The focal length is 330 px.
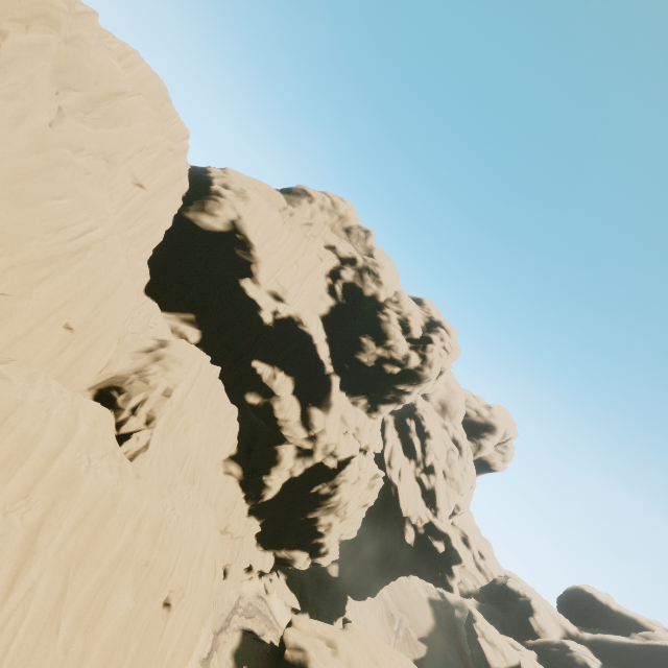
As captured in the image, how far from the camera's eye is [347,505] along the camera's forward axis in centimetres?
3681

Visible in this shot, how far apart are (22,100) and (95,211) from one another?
17.1 ft

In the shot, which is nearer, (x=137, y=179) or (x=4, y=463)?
(x=4, y=463)

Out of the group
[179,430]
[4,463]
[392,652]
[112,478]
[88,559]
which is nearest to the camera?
[4,463]

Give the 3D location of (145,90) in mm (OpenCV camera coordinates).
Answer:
(-14815, -19166, 26266)

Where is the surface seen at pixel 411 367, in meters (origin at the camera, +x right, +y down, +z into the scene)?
(9.56, 4.17, 41.06)

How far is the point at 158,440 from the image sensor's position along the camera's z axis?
61.0ft

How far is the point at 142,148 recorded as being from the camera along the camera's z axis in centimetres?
2436

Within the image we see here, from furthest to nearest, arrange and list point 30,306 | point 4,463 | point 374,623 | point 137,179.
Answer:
point 374,623, point 137,179, point 30,306, point 4,463

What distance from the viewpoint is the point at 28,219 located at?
13055 millimetres

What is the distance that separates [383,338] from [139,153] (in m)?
29.2

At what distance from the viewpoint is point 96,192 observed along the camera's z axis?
18.5 metres

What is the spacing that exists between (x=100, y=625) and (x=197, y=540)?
7598 mm

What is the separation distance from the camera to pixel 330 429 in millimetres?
35688

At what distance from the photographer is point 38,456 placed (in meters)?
9.80

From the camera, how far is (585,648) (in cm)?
6575

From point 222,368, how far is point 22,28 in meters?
26.5

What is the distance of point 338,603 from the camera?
162 feet

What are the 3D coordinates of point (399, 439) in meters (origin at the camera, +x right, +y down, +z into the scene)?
(11.32, 18.38, 57.94)

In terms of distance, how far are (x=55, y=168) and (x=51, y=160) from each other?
1.12ft

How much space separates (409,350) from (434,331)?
5.44m

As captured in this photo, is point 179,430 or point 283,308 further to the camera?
point 283,308

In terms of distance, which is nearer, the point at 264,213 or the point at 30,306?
the point at 30,306
